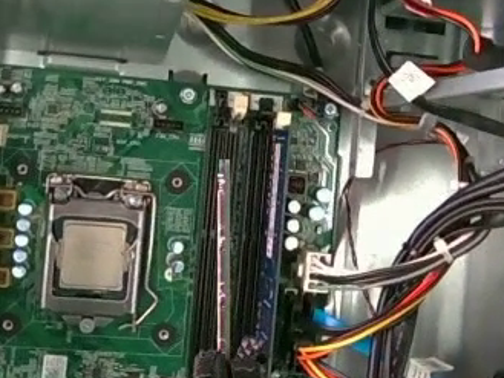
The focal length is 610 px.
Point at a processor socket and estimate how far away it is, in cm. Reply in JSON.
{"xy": [98, 216], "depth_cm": 29.2}
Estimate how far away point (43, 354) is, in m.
0.293
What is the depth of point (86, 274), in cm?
29.0
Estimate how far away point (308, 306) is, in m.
0.290
